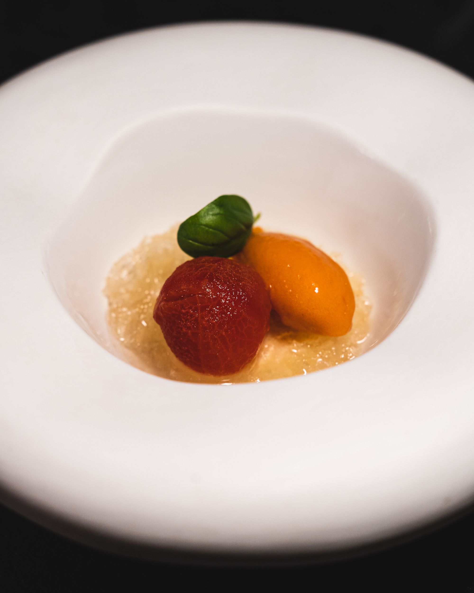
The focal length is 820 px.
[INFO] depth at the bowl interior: 24.4 cm
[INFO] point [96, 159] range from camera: 22.1 cm
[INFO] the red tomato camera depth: 19.0 cm
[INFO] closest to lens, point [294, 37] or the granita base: the granita base
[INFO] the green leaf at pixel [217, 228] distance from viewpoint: 20.6 cm
